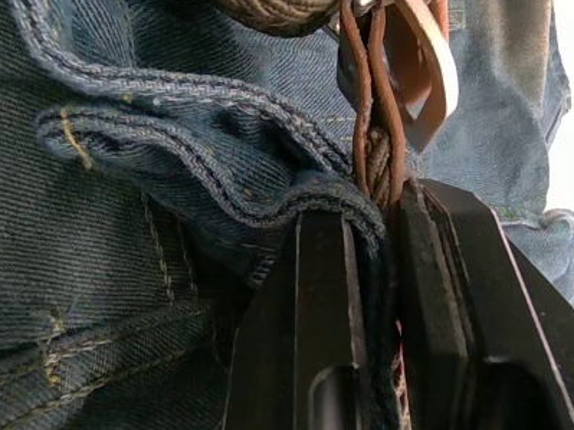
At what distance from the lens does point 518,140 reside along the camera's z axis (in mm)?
274

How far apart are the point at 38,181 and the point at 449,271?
0.222 feet

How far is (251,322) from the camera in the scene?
66 millimetres

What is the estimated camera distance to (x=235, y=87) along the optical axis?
8.8cm

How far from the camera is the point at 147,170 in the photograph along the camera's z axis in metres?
0.09

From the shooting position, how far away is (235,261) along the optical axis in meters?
0.10

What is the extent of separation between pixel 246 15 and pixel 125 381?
6.6 cm

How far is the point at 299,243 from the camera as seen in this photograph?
0.244 feet

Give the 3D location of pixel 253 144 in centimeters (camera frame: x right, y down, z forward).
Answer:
(-0.5, -1.2, 9.2)

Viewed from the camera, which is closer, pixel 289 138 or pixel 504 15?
pixel 289 138

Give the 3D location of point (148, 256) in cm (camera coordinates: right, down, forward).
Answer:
(-2.5, 0.8, 10.7)

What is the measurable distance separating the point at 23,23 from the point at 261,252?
0.05 metres

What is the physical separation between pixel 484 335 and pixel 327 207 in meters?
0.03

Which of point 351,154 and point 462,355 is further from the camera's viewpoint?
point 351,154

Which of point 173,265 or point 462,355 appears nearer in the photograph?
point 462,355

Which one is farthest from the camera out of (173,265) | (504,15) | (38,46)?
(504,15)

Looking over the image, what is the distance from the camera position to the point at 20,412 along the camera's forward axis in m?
0.09

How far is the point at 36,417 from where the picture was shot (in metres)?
0.09

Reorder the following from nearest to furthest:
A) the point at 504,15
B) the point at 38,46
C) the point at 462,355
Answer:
the point at 462,355 < the point at 38,46 < the point at 504,15

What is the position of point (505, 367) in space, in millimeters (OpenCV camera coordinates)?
(23, 16, 57)

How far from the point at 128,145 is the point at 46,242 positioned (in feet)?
0.08

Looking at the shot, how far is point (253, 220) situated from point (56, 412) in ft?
0.14

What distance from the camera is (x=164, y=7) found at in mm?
115
